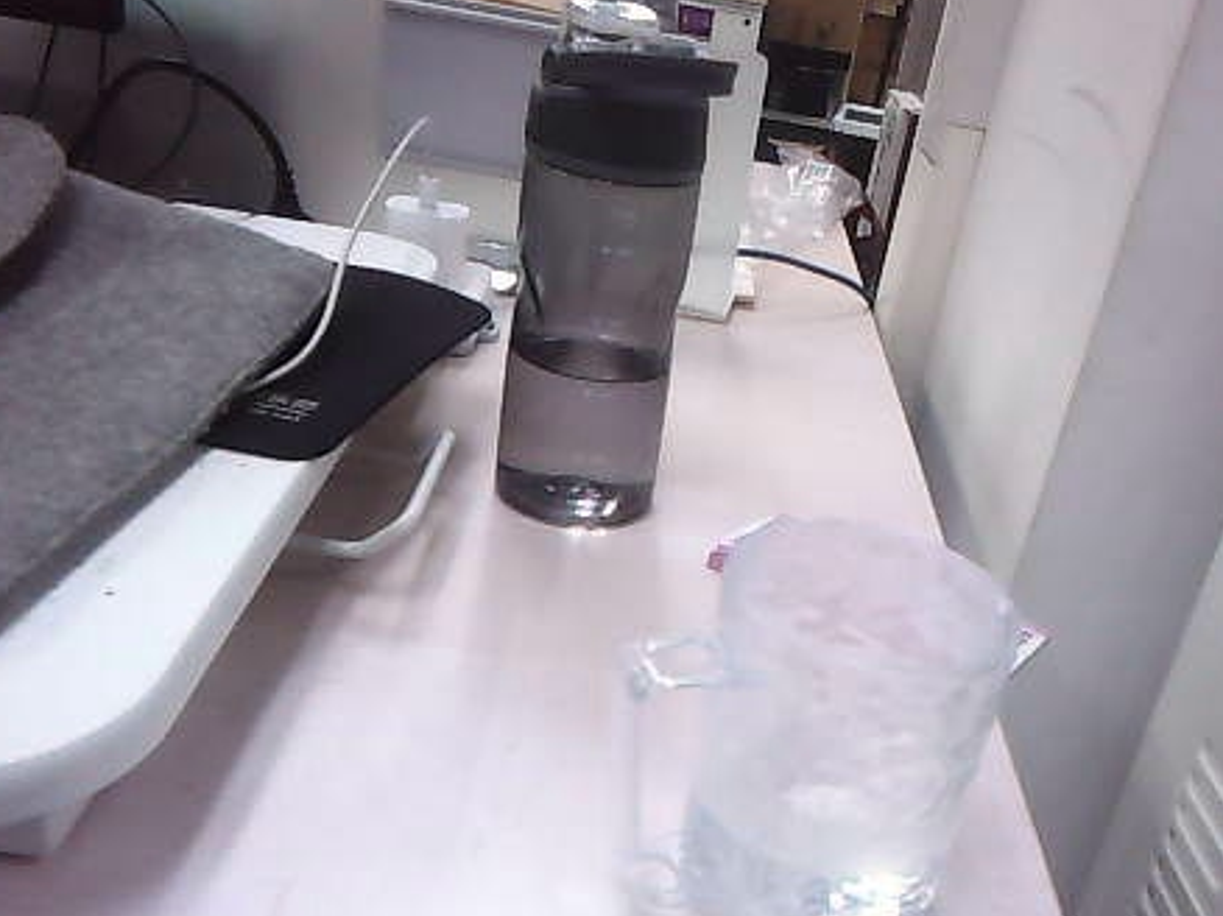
Looking at the picture, what's the actual width of the dark grey bottle at pixel (x=596, y=283) in centimetres? Just the number.
6.5
How long does the dark grey bottle at pixel (x=596, y=283) measure from end to end in centimetres? Just the number.
19.6
What depth does the camera see the dark grey bottle at pixel (x=596, y=283) at in centimetres? Just the number.
48.0
How far are the dark grey bottle at pixel (x=596, y=283) and the plastic mug at pixel (x=833, y=735) from each other in centimetres? Just the number.
23.4
